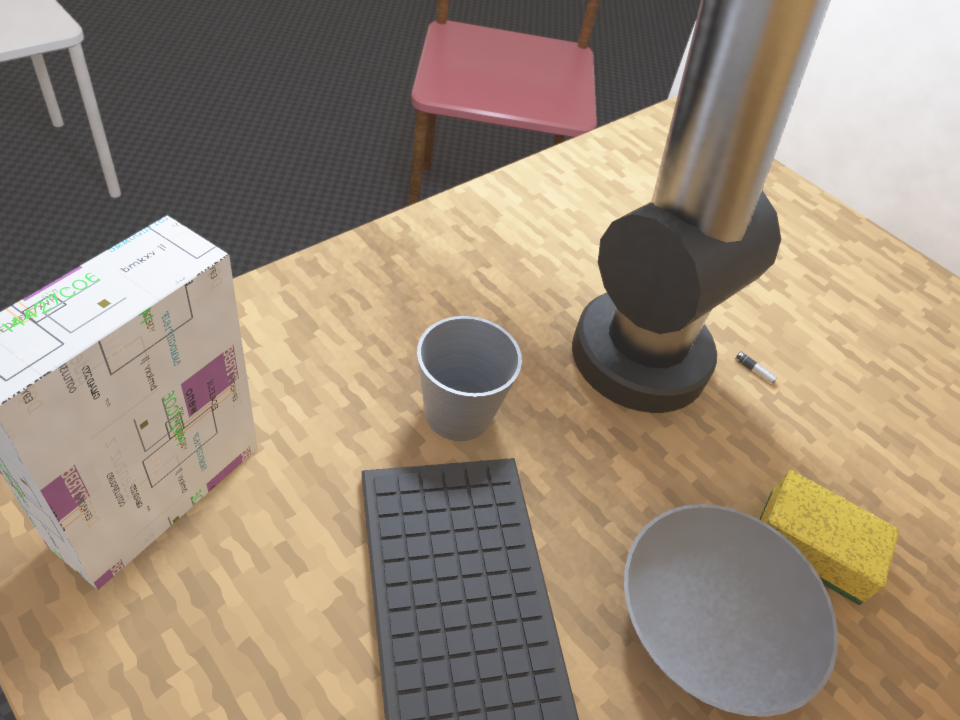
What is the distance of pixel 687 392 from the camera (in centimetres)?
70.1

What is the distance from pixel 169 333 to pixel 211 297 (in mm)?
35

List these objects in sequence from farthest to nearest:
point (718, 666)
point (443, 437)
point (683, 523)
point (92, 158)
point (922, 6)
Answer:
1. point (92, 158)
2. point (922, 6)
3. point (443, 437)
4. point (683, 523)
5. point (718, 666)

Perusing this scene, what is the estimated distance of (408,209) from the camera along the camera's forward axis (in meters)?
0.864

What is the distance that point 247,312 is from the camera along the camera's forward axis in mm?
731

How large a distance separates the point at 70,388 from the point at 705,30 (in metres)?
0.456

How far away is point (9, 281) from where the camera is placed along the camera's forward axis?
182.2 centimetres

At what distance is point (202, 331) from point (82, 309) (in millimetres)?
77

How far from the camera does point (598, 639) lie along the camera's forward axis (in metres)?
0.570

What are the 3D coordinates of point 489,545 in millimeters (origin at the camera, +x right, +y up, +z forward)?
(7, -144, 589)

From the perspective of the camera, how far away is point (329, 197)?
86.17 inches

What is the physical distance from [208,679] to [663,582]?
34.4 centimetres

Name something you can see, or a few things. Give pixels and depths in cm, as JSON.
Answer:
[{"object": "cup", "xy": [467, 369], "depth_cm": 68.9}, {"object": "battery", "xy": [756, 368], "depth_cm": 76.5}]

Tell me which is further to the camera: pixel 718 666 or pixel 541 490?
pixel 541 490

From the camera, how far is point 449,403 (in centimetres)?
61.4

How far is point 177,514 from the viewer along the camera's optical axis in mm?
580

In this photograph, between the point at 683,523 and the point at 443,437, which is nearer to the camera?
the point at 683,523

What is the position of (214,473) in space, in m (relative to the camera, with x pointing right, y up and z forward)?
(-0.208, -0.089, 0.595)
